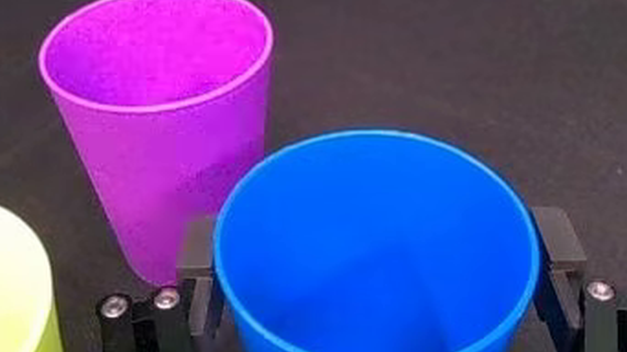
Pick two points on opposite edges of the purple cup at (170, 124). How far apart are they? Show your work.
Real size ~ 5.5 cm
Edges: (85, 164), (268, 80)
Size in pixels = sqrt((268 - 85)**2 + (164 - 80)**2) = 201 px
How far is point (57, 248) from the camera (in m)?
0.24
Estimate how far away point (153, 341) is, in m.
0.16
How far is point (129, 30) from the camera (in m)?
0.23
